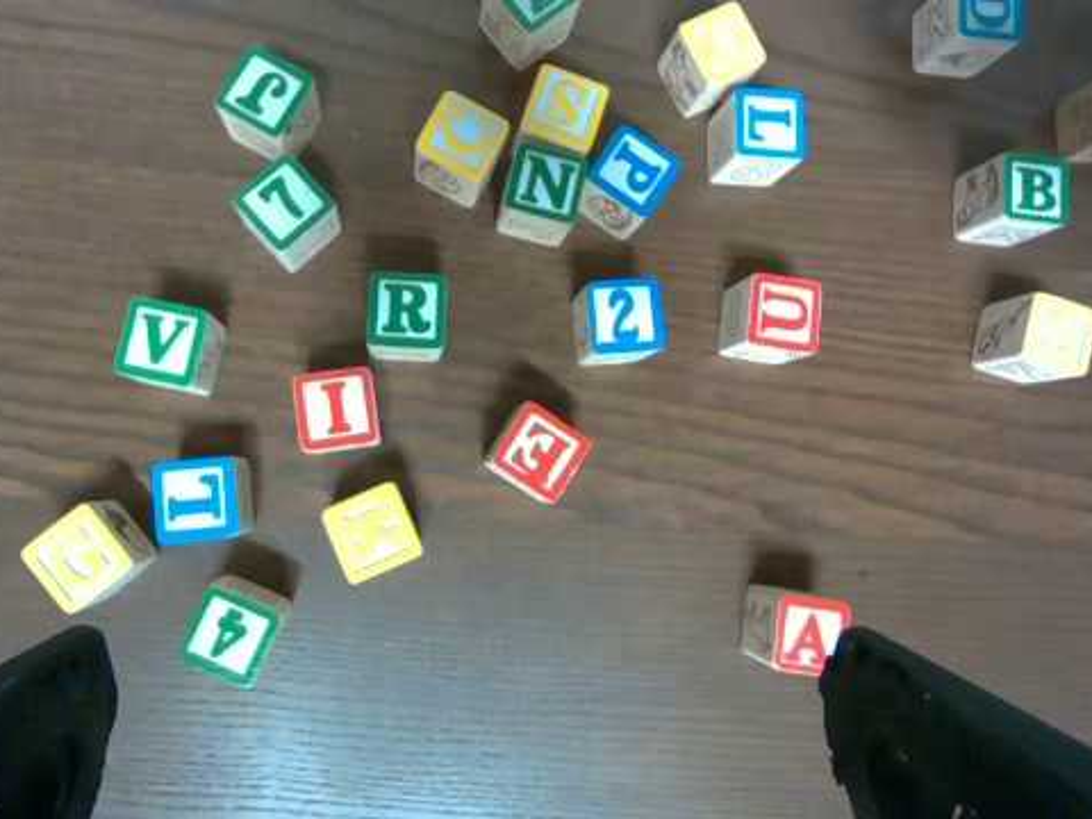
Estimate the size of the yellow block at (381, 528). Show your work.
Physical size ≈ 3.1 cm
Edge pixels: (336, 548), (411, 516)
Size in the image = √((411 − 336)² + (548 − 516)²) = 82 px
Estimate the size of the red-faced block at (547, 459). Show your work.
Physical size ≈ 3.3 cm
Edge pixels: (503, 430), (573, 476)
Size in the image = √((573 − 503)² + (476 − 430)²) = 84 px
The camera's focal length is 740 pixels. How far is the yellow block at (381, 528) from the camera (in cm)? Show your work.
Depth = focal length × physical size ÷ size in the image = 740 × 3.1 ÷ 82 = 28.0 cm
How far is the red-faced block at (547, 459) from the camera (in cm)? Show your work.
Depth = focal length × physical size ÷ size in the image = 740 × 3.3 ÷ 84 = 29.1 cm
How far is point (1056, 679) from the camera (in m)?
0.327
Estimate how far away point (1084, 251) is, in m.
0.346
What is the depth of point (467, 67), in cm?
33.0
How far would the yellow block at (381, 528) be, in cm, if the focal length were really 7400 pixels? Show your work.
Depth = focal length × physical size ÷ size in the image = 7400 × 3.1 ÷ 82 = 279.8 cm
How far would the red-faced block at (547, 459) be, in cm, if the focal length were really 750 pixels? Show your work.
Depth = focal length × physical size ÷ size in the image = 750 × 3.3 ÷ 84 = 29.5 cm
